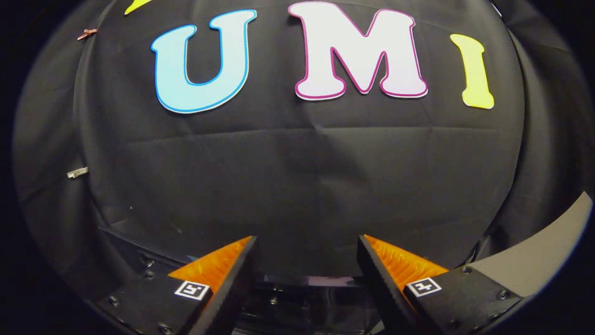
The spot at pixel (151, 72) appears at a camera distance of 419 mm.
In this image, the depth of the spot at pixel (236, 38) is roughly 397 mm.
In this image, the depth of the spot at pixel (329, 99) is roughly 444 mm.
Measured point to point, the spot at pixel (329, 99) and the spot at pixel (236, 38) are 304 mm apart.
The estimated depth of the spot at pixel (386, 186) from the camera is 506 mm.
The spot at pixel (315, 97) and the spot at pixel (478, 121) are 525 mm apart.
